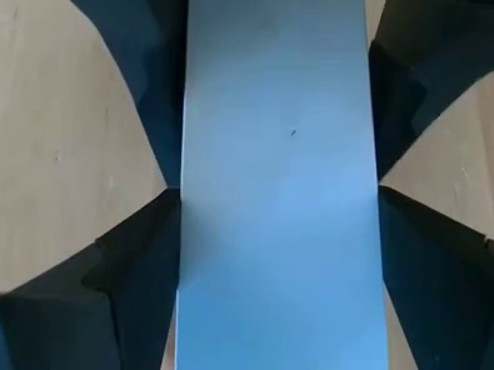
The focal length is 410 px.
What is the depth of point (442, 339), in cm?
7.3
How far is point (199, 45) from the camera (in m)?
0.106
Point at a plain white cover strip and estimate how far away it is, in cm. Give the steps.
Pixel: (280, 311)
Edges: (181, 175), (374, 175)
Apparent size = 374 - 181 = 193 px
Physical size ≈ 4.7 cm
Depth = focal length · physical size / apparent size = 410 · 4.7 / 193 = 10.0 cm
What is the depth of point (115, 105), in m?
0.160
